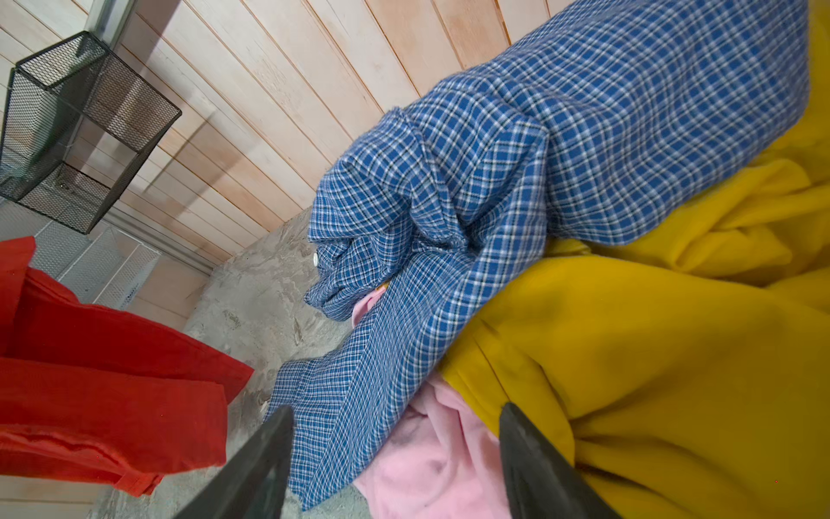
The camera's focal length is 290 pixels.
How much left-right adjustment before the fingers are lined up with the yellow cloth at 667,372?
(A) right by 10.3 cm
(B) left by 10.3 cm
Answer: A
What's the distance between the gripper's fingertips and the pink cloth at 433,474?
(A) 5.8 cm
(B) 22.9 cm
(C) 11.5 cm
(D) 2.9 cm
Answer: C
By how much should the gripper move forward to bring its tips level with the yellow cloth at 667,372?
(A) 1.5 cm
(B) 3.1 cm
Answer: A
